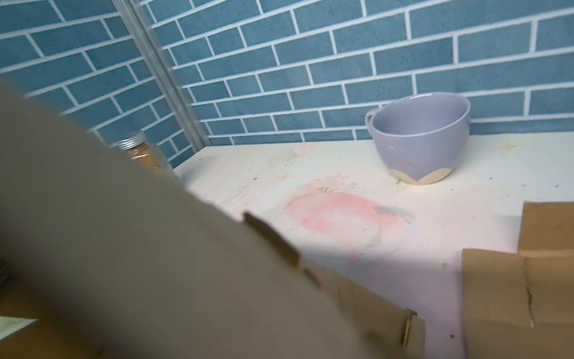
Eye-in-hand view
(1) Find the depth of the lilac mug near (420,139).
(1) 29.0cm (2) 62.3cm (3) 134.0cm
Solution: (1)
(2) Estimate, in the real 3D scene, the distance from point (359,122) to the lilac mug near (420,139).
(1) 25.6cm (2) 15.4cm
Solution: (1)
(3) Quick sanity check: point (301,227) more than 80cm out from the camera?
(1) Yes (2) No
Solution: (2)
(4) Tell me the distance from the viewpoint to point (464,339).
(1) 9.5cm (2) 18.7cm
Solution: (2)
(5) From point (338,244), how far is point (464,339)?
(1) 8.7cm (2) 15.1cm (3) 26.2cm
Solution: (2)
(6) Please tell me the depth of point (359,122) as seen from the camera.
(1) 53.9cm (2) 259.3cm (3) 568.8cm (4) 118.2cm
Solution: (1)
